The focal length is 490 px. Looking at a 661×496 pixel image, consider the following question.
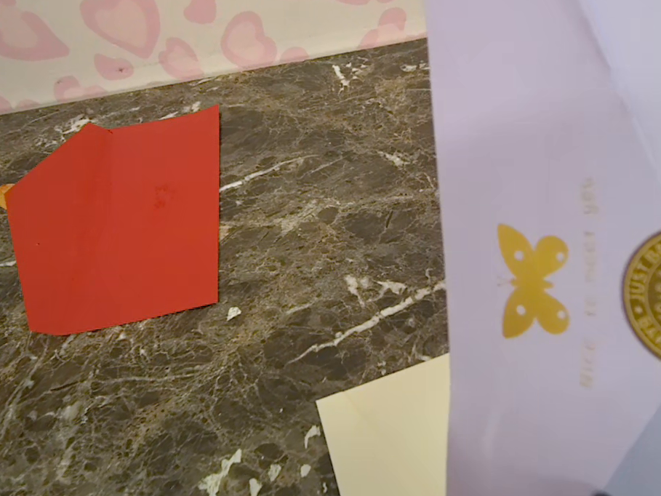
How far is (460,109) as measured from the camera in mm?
89

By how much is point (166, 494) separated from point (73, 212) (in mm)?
232

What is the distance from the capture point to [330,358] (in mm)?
318

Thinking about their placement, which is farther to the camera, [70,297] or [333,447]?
[70,297]

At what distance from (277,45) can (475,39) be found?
19.46 inches

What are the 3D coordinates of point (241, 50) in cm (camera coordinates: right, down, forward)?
(-9.5, -20.2, 54.5)

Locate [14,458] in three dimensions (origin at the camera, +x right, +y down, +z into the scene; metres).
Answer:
(-0.186, 0.118, 0.315)

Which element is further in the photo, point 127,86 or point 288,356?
point 127,86

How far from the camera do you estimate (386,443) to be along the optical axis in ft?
0.914

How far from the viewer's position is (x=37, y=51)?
52.8 centimetres

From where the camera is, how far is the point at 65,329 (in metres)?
0.362

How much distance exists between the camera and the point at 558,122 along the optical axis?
0.083 metres

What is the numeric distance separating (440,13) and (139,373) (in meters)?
0.307

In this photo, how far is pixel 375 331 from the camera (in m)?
0.324

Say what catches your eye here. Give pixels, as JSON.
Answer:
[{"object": "gold butterfly", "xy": [533, 280]}]

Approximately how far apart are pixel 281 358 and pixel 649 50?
0.916 ft

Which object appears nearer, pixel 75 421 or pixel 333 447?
pixel 333 447

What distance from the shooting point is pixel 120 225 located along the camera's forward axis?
0.412 meters
